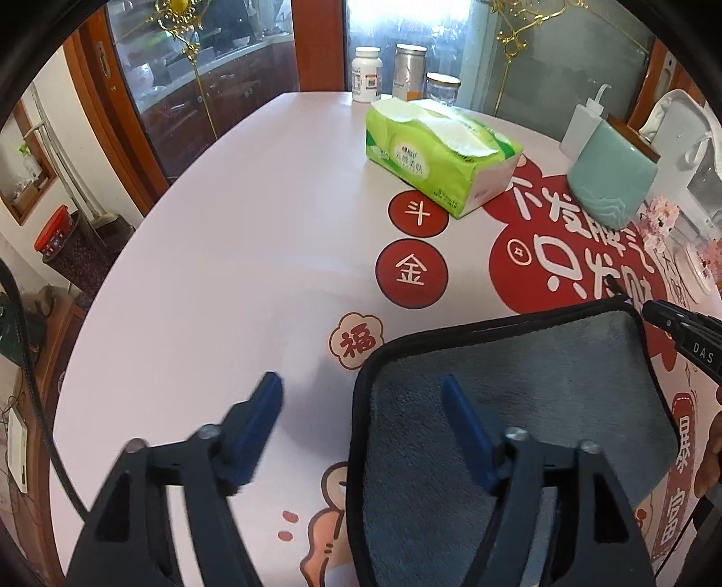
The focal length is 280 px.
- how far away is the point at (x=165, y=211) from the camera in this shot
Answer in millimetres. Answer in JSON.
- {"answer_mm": 253}
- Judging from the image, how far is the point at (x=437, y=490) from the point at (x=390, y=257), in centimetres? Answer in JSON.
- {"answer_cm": 16.7}
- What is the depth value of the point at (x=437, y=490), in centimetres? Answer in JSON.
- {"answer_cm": 12.7}
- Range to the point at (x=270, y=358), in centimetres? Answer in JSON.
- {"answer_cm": 17.5}
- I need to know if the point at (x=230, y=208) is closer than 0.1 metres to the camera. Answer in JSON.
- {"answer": false}
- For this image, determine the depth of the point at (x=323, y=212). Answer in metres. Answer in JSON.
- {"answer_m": 0.239}
